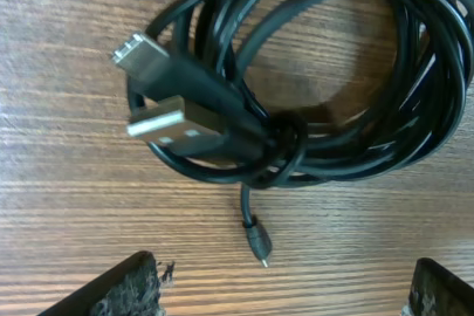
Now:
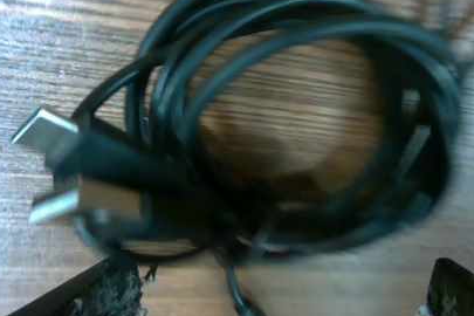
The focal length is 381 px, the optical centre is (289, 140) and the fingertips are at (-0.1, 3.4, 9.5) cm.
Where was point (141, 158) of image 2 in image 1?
[215, 84]
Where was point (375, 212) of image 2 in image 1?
[382, 145]
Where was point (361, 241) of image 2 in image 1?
[369, 172]
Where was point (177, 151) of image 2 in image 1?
[233, 79]
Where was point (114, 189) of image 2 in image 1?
[203, 111]
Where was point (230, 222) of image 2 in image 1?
[272, 147]
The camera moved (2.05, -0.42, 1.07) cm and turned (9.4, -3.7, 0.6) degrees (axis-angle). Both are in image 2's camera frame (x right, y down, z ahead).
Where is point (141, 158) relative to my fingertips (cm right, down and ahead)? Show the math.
Match in image 1: (215, 84)
Lens distortion: small
With the camera's turn undone = (215, 84) rotated by (-9.4, 3.7, -0.6) degrees = (241, 148)
Parallax in x = 241 − 141 = 100 px
Pixels from centre = 241 − 289 = -48 px
Depth = (focal length × move right − pixels from centre × move ahead) / parallax = (381 × 2.05 − (-48) × 1.07) / 100 = (781.05 − (-51.36)) / 100 = 832.41 / 100 = 8.3 cm
Right of the camera = (x − centre x) × depth / focal length = (141 − 289) × 8.3 / 381 = -3.2 cm
Down from the camera = (y − centre y) × depth / focal length = (158 − 140) × 8.3 / 381 = 0.4 cm
Offset = (right, down, depth) − fingertips = (-3.2, 0.4, 8.3) − (-0.1, 3.4, 9.5) = (-3.1, -3.0, -1.2) cm
Between the fingers? no
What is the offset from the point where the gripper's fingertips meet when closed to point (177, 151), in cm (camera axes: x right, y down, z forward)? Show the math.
Match in image 1: (233, 79)
Lens distortion: small
With the camera's turn undone = (233, 79) rotated by (-9.4, 3.7, -0.6) degrees = (258, 143)
Parallax in x = 258 − 177 = 81 px
Pixels from centre = 258 − 289 = -31 px
Depth = (focal length × move right − pixels from centre × move ahead) / parallax = (381 × 2.05 − (-31) × 1.07) / 81 = (781.05 − (-33.17)) / 81 = 814.22 / 81 = 10.1 cm
Right of the camera = (x − centre x) × depth / focal length = (177 − 289) × 10.1 / 381 = -3.0 cm
Down from the camera = (y − centre y) × depth / focal length = (151 − 140) × 10.1 / 381 = 0.3 cm
Offset = (right, down, depth) − fingertips = (-3.0, 0.3, 10.1) − (-0.1, 3.4, 9.5) = (-2.9, -3.1, 0.6) cm
Between the fingers? no
